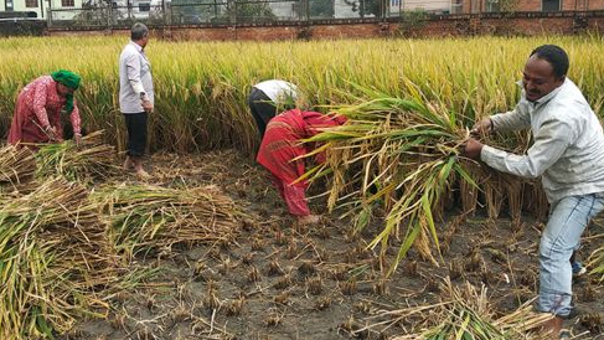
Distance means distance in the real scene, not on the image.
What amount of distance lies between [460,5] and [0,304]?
932 inches

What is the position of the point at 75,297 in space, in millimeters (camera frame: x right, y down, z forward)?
(-1127, 631, 3115)

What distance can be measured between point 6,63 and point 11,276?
211 inches

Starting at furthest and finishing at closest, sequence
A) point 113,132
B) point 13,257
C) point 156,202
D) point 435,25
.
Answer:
point 435,25
point 113,132
point 156,202
point 13,257

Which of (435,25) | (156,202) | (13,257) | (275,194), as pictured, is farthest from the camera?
(435,25)

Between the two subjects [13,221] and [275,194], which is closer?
[13,221]

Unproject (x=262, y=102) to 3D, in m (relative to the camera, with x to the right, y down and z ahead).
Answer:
(-0.29, -0.50, 4.69)

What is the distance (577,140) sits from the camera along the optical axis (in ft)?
9.02

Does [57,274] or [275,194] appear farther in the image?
[275,194]

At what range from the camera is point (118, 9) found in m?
22.2

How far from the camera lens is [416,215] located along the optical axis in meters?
3.16

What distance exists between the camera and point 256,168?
5511mm

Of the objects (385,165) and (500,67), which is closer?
(385,165)

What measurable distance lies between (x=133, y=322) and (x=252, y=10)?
19.4m

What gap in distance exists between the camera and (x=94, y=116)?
6286 mm

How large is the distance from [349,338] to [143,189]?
196cm

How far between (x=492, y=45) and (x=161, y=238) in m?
6.02

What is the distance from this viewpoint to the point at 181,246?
380 centimetres

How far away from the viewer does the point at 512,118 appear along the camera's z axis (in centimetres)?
315

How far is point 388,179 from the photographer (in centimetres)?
305

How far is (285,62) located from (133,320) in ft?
12.0

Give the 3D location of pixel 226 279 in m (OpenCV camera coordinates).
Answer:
(-0.41, 0.60, 3.47)

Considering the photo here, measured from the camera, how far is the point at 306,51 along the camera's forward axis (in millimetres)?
7505
